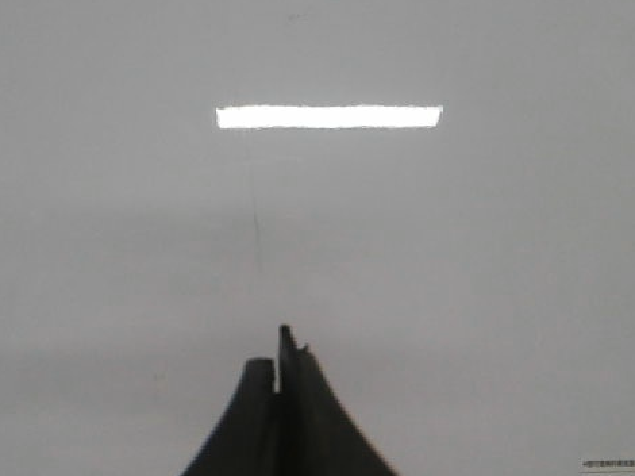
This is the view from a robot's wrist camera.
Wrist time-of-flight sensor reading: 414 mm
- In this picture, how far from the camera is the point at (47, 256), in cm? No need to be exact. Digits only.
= 31
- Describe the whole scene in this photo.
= A plain, pale grey surface fills most of the view, with a bright white horizontal strip near the top. A dark, pointed shape, probably part of the gripper, rises from the bottom edge. A little dark printing is visible in the bottom right corner.
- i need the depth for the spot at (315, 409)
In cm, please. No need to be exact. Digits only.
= 9
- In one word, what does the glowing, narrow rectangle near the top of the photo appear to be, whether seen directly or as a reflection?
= Light
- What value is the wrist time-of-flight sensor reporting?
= The wrist time-of-flight sensor is reporting 414 mm.
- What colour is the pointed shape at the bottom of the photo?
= It is mostly black or very dark grey.
